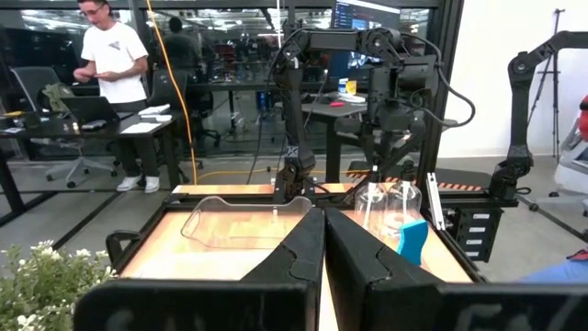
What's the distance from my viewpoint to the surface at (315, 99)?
1.42 meters.
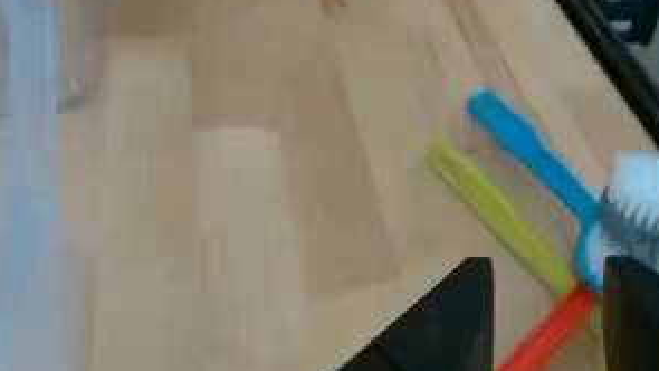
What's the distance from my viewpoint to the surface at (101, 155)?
0.43 meters.
